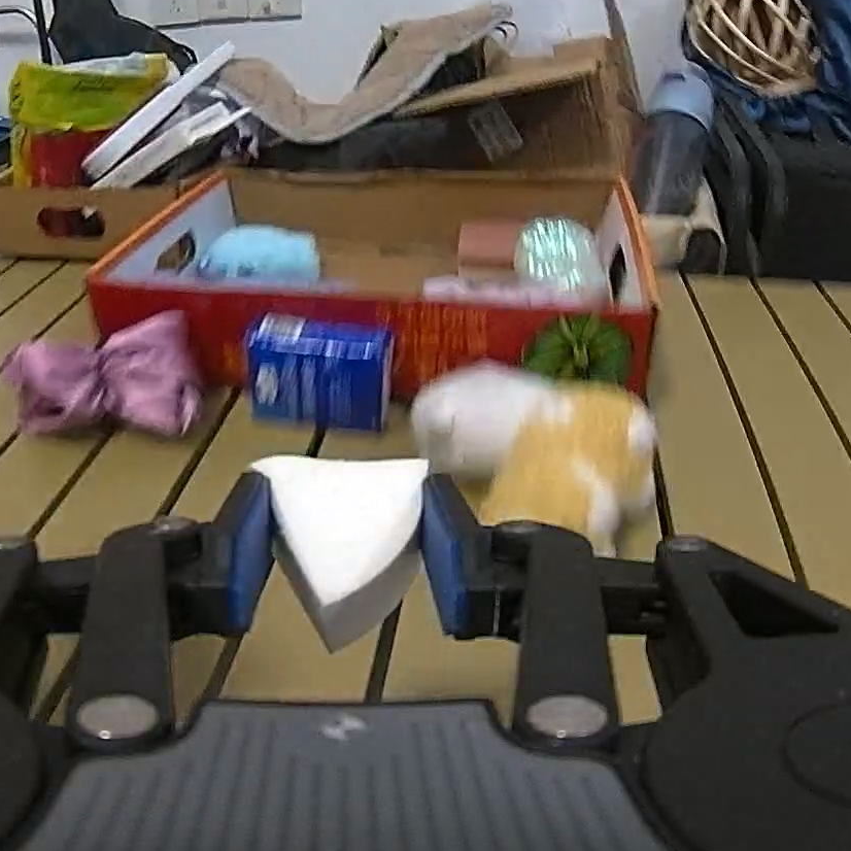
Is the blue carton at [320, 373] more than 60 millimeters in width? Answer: yep
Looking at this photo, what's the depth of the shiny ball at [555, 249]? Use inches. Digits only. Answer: 18.7
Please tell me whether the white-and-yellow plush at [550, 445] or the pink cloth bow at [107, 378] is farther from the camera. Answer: pink cloth bow
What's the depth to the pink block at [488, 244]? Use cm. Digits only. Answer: 54.7
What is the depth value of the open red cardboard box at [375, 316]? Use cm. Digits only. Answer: 40.2
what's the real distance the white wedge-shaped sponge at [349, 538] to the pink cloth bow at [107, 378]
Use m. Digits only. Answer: 0.302
